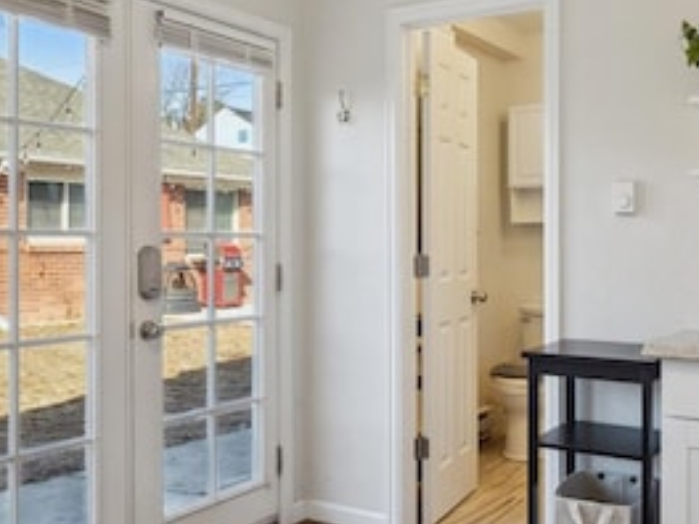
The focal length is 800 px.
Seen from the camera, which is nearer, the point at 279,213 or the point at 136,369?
the point at 136,369

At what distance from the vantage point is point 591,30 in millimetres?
2938

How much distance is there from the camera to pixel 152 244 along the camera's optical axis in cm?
303

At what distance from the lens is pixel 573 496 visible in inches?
107

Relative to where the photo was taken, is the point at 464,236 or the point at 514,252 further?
the point at 514,252

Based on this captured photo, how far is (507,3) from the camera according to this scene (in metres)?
3.13

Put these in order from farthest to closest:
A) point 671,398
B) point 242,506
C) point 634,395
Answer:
point 242,506 > point 634,395 > point 671,398

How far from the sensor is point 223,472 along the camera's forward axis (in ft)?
11.1

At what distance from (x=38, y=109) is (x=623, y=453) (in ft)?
7.16

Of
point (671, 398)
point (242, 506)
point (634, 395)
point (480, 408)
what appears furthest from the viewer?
point (480, 408)

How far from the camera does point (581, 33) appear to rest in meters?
2.96

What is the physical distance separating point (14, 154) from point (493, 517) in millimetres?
2496

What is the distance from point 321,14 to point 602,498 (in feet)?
7.80

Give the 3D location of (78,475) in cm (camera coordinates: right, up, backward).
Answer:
(-89, -71, -285)

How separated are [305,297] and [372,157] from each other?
0.72 m

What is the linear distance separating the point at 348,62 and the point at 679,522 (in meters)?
2.31

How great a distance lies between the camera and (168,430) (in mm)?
3142

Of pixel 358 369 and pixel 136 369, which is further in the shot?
pixel 358 369

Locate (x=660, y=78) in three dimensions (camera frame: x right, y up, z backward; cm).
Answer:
(113, 67, -279)

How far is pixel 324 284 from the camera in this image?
12.1ft

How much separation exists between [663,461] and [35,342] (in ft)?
6.57

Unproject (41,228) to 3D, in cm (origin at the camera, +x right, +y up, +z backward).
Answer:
(-97, 11, -272)

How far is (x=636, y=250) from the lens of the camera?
9.35 ft
